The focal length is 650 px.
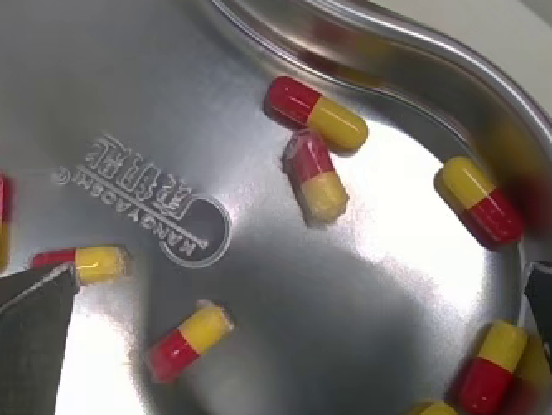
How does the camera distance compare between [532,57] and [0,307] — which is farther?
[532,57]

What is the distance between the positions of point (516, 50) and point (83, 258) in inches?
4.06

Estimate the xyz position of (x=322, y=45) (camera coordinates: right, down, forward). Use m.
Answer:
(0.010, -0.033, 0.134)

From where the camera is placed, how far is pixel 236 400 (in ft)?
0.438

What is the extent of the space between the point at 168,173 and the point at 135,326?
0.033m

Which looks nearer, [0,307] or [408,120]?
[0,307]

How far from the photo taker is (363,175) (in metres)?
0.139

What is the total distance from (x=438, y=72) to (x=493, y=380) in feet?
0.197

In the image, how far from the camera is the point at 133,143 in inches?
5.56

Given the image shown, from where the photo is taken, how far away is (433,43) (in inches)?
4.81

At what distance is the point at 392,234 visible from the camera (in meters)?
0.137

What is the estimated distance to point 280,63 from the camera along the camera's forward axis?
143mm

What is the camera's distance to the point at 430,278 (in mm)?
136

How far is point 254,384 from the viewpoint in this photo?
13.4 cm

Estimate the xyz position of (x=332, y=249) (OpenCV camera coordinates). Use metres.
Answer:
(0.012, 0.009, 0.137)

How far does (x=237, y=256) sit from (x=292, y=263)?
1.2 cm

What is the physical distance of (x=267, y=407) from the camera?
0.133 meters

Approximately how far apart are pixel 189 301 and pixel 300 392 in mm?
30

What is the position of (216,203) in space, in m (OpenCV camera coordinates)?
(-0.012, -0.001, 0.139)

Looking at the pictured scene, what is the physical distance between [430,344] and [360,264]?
2.1 centimetres

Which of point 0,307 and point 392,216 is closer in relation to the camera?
point 0,307
